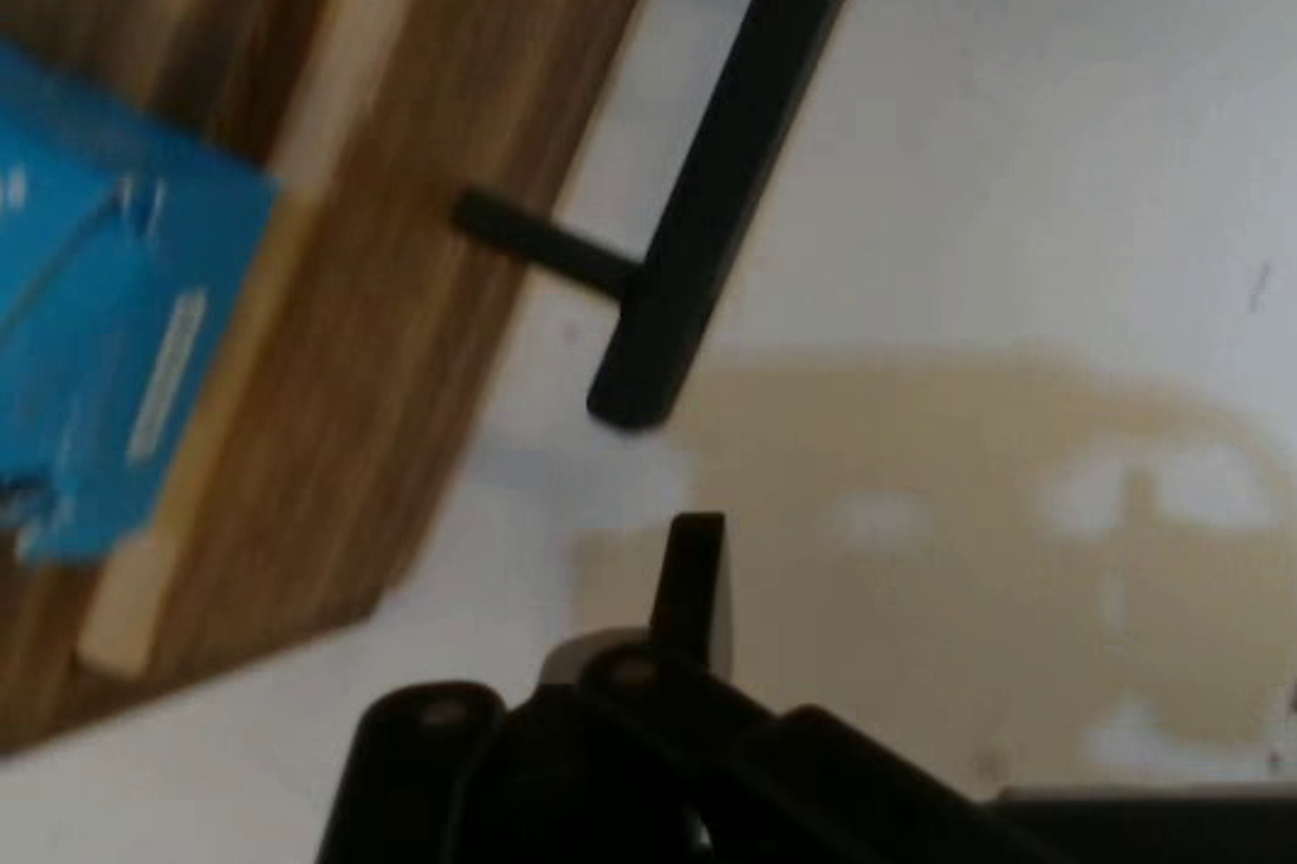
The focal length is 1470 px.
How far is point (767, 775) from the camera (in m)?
0.106
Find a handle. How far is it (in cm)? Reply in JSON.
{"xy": [767, 52], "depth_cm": 28.0}
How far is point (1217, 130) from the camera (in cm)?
33.4
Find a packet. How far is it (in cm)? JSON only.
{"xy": [98, 322], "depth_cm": 19.4}
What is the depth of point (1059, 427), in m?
0.338
